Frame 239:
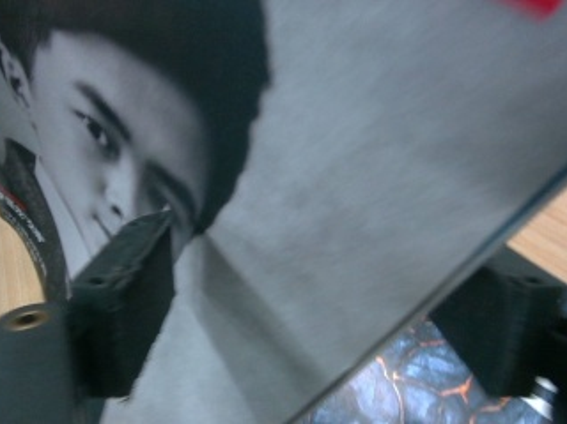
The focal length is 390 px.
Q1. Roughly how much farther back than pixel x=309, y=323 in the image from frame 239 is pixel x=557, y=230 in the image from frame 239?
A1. Around 128 millimetres, I think.

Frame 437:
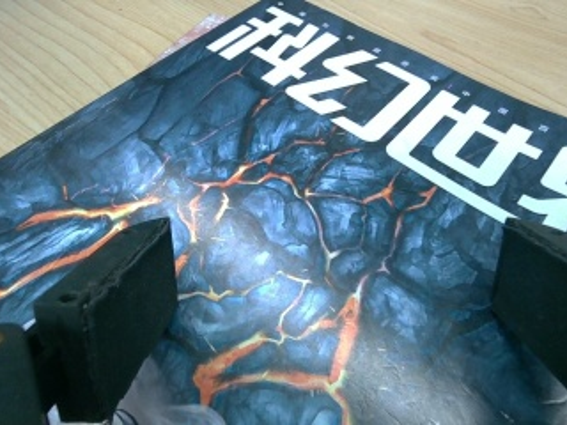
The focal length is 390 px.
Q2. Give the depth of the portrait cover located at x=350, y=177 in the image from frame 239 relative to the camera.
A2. 77 millimetres, roughly.

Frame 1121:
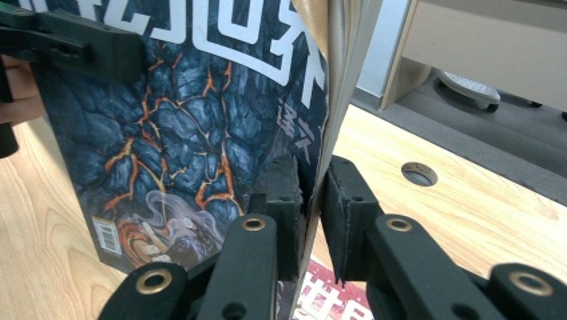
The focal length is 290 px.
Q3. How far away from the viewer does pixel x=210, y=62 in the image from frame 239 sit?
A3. About 88 millimetres from the camera.

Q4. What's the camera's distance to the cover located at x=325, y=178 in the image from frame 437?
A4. About 123 millimetres.

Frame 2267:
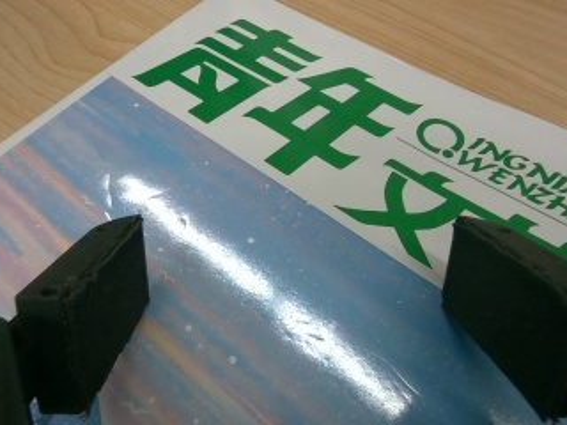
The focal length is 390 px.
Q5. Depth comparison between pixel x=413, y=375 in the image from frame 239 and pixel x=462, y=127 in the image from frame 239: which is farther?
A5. I'd go with pixel x=413, y=375 in the image from frame 239.

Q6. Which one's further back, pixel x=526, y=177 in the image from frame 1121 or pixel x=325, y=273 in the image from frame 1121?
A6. Pixel x=526, y=177 in the image from frame 1121, I'd say.

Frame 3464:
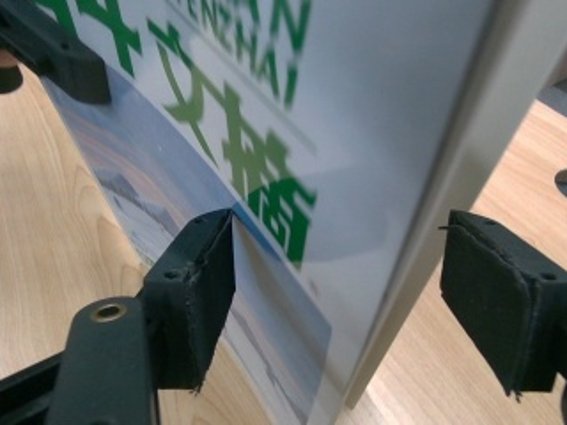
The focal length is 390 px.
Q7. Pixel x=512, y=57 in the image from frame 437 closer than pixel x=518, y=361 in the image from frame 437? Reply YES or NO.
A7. NO

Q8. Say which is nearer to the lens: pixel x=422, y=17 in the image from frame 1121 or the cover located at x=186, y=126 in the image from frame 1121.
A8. That's the cover located at x=186, y=126 in the image from frame 1121.

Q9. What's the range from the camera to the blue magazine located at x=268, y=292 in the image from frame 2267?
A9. Roughly 102 millimetres.

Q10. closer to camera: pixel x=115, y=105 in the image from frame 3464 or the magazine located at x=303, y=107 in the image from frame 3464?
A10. It looks like the magazine located at x=303, y=107 in the image from frame 3464 is nearer.

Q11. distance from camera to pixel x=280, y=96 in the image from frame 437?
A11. The camera is 143 millimetres from pixel x=280, y=96 in the image from frame 437.

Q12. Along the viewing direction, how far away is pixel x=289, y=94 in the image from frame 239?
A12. It's 78 millimetres away.

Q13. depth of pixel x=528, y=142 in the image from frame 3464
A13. 380 millimetres from the camera.

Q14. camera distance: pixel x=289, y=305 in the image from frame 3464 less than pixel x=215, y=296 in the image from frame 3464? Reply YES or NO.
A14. NO

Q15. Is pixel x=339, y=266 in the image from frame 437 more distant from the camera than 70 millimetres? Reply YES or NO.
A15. YES

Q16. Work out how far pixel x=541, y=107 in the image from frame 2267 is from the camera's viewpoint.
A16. Roughly 162 millimetres.

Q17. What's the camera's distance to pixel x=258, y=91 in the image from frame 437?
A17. It's about 145 millimetres away.

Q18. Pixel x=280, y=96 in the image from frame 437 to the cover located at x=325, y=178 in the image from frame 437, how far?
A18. ~40 millimetres

